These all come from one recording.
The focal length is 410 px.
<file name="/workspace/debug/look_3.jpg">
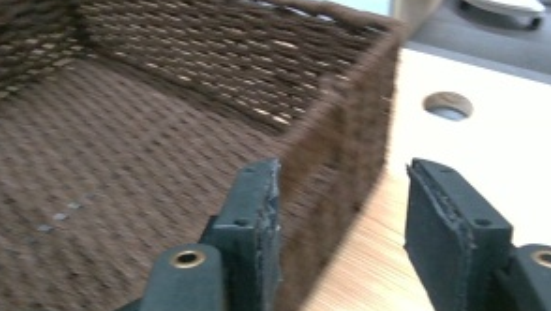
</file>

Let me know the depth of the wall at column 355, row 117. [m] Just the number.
0.224
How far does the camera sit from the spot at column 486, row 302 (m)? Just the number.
0.072
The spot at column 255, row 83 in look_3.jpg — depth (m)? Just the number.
0.345
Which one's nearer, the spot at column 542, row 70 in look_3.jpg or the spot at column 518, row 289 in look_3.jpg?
spot at column 518, row 289 in look_3.jpg
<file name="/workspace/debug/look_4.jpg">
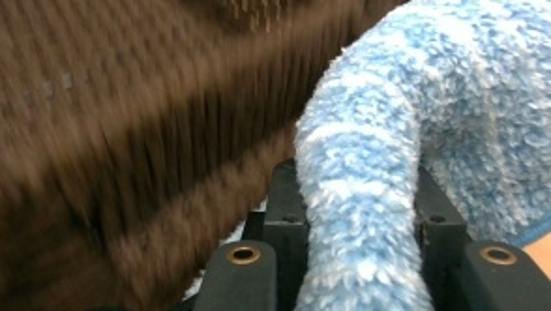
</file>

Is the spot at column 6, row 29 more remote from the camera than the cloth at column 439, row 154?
Yes.
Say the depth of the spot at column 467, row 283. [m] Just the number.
0.065
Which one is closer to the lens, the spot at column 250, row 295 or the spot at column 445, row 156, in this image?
spot at column 250, row 295
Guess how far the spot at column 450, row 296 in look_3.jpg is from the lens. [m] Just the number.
0.076
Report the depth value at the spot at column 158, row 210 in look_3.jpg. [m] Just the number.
0.300
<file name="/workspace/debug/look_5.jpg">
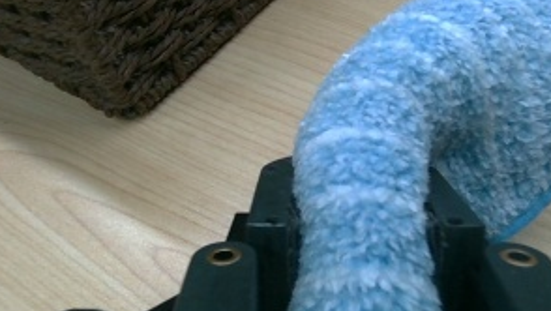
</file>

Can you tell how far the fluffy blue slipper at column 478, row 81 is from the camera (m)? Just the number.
0.089
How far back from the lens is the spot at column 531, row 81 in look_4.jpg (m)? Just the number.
0.094
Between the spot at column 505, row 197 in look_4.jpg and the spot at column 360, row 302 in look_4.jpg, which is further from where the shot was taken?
spot at column 505, row 197 in look_4.jpg
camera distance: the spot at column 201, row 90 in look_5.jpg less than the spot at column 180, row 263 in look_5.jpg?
No.
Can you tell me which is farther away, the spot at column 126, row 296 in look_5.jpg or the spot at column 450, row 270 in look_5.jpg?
spot at column 126, row 296 in look_5.jpg
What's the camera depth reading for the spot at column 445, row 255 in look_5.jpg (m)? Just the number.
0.071
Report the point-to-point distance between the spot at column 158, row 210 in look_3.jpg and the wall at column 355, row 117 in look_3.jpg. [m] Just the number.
0.161
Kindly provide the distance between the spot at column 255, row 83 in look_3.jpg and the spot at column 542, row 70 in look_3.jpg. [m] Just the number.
1.509
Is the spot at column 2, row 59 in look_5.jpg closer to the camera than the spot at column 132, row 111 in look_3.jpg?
Yes.
